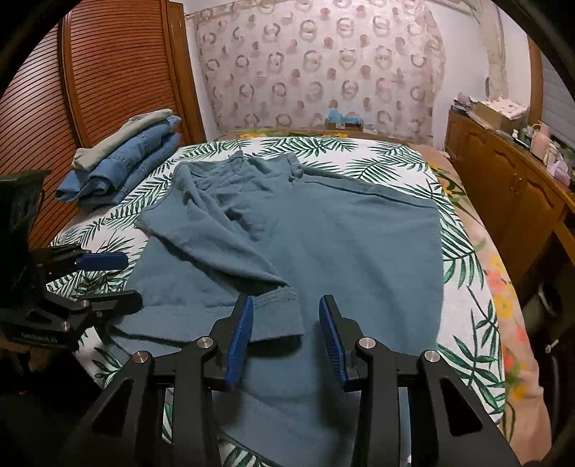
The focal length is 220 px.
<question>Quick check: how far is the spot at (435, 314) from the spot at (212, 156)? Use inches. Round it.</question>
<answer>The Euclidean distance from the spot at (435, 314) to the spot at (212, 156) measures 17 inches.</answer>
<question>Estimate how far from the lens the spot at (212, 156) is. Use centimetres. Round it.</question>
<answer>The estimated depth of the spot at (212, 156) from the camera is 39 centimetres.</answer>
